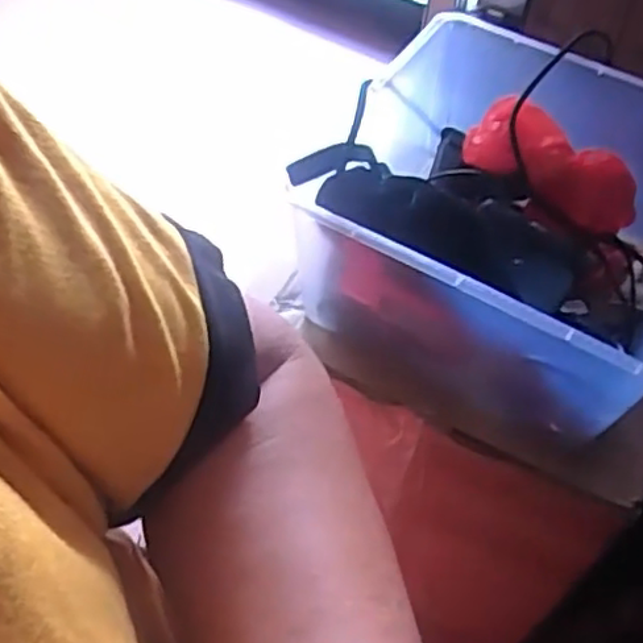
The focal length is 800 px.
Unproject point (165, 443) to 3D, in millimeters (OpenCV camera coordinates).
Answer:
(-49, 38, 249)

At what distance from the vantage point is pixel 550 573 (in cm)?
70.1

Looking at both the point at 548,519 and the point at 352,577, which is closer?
the point at 352,577

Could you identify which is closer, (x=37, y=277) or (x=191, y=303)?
(x=37, y=277)

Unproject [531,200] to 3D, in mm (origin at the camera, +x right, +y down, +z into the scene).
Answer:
(191, -109, 729)

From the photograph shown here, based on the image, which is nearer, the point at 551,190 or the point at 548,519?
the point at 548,519

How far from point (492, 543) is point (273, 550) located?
498 millimetres

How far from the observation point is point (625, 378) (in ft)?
1.656

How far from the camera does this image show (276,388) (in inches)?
11.34

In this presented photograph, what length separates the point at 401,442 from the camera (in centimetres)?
64.8

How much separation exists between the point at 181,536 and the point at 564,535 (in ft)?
1.496

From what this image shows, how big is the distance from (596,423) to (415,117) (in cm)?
36.7

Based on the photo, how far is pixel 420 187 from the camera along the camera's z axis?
57.0cm

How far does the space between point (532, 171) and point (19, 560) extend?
2.032ft

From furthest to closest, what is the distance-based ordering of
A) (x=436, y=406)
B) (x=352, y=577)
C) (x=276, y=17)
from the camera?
(x=276, y=17) → (x=436, y=406) → (x=352, y=577)

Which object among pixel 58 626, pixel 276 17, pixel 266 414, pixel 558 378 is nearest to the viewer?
pixel 58 626

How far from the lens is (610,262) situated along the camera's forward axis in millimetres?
729

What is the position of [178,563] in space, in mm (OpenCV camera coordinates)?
(-50, 86, 280)

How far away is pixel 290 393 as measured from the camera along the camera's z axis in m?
0.290

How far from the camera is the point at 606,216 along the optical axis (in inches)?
27.89

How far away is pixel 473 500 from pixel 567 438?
109 mm

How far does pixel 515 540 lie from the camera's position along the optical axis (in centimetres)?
68.6

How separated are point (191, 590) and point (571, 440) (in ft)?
1.315
